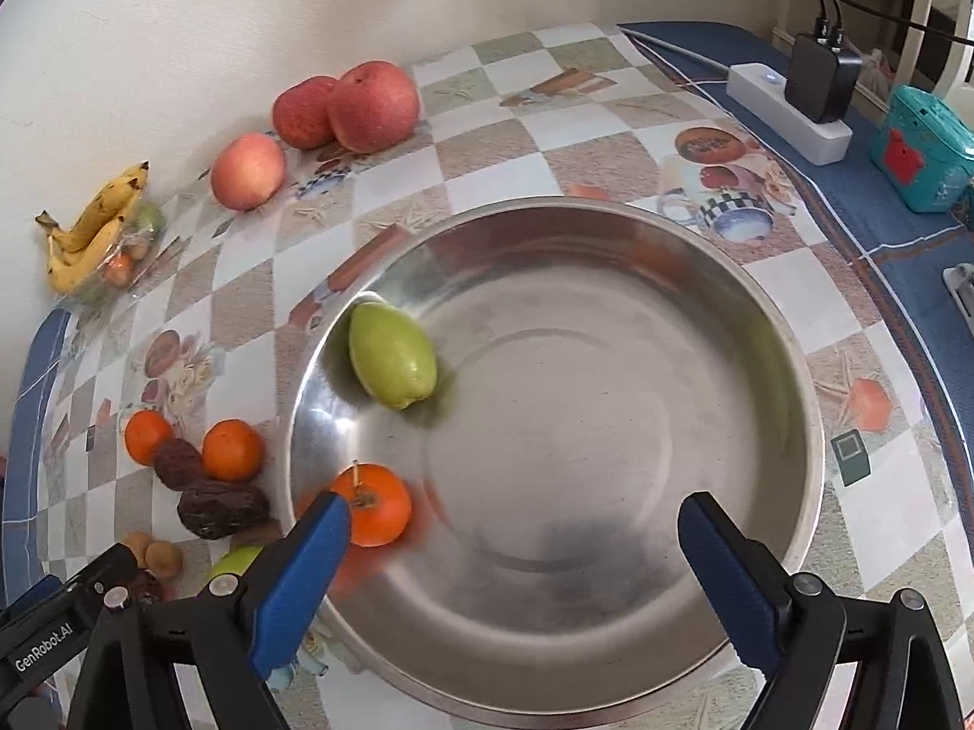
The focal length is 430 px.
> If the image were spun a whole turn in its own plane, would the small orange near (230, 445) lie to the right or left of the green fruit near (392, 357)?
left
> Which side of the green fruit near (392, 357), left or right, should a spoon go if it must sit between the green fruit near (392, 357) and the small orange near (230, 445) in the picture?
left
